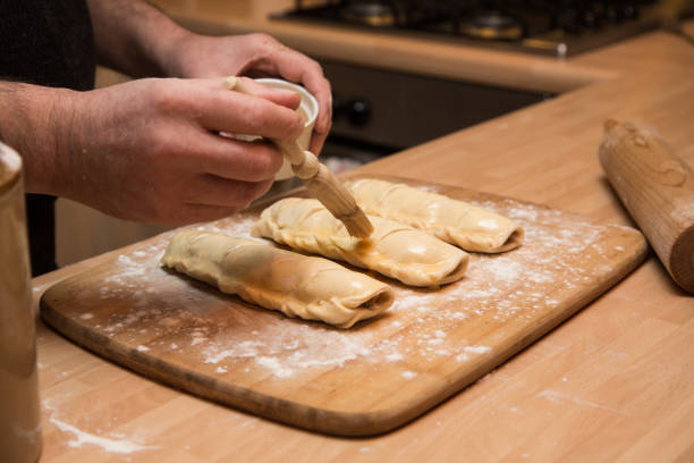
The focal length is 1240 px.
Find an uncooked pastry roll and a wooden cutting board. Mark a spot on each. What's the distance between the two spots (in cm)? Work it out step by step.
Uncooked pastry roll: pixel (279, 278), depth ≈ 80.8 cm
Wooden cutting board: pixel (358, 354), depth ≈ 74.1 cm
Offset in the image plane ≈ 6.7 cm
Depth offset = 80.8 − 74.1 = 6.7 cm
Distance = √(offset in the image plane² + depth offset²) = √(6.7² + 6.7²) = 9.5 cm
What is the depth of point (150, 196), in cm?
74.7
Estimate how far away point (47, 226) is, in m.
1.037
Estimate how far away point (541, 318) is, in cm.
77.5
